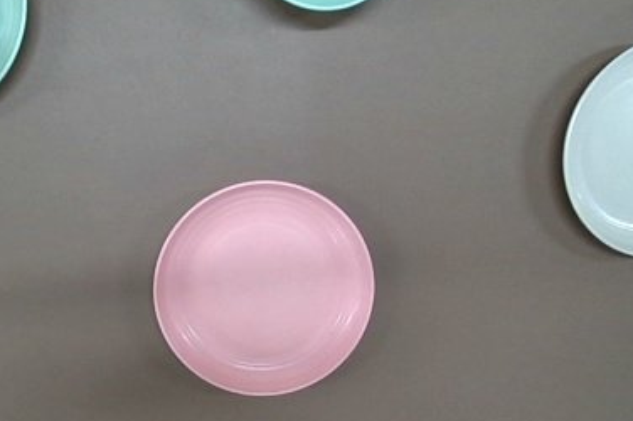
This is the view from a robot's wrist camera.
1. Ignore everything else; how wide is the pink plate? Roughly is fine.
Around 20cm.
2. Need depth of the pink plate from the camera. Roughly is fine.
Around 60cm.
